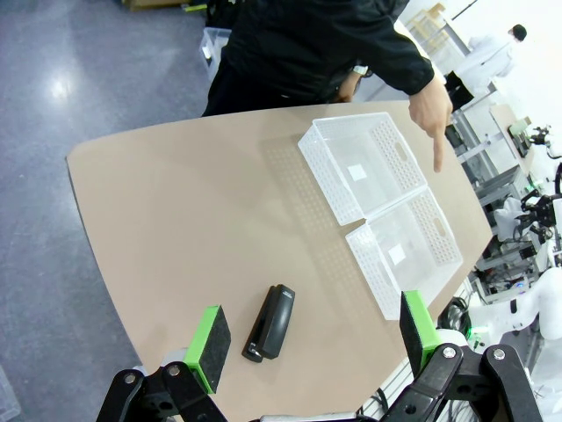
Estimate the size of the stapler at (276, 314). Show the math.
True size ≈ 12.3 cm
Endpoints: (256, 363), (288, 287)
Size in the image = √((288 − 256)² + (363 − 287)²) = 82 px
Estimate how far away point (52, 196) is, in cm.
111.2
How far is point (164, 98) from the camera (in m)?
1.571
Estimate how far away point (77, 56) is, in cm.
136.8
